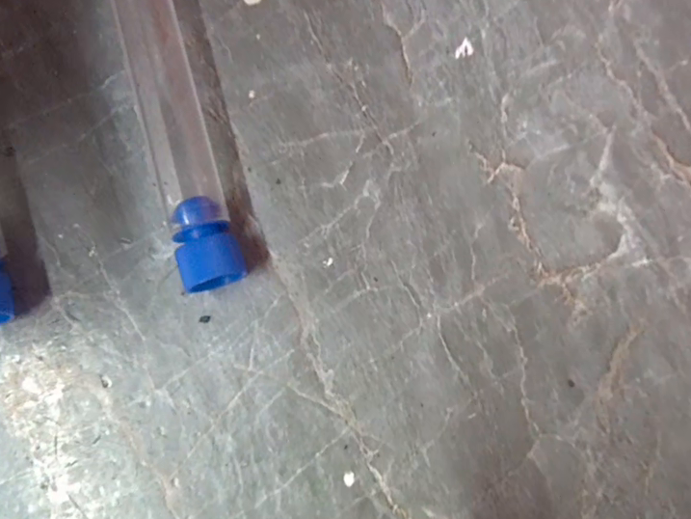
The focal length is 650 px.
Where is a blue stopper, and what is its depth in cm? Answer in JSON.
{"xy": [211, 261], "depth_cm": 15.7}
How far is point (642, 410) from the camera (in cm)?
17.9
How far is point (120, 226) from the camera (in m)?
0.170
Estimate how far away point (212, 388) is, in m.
0.169
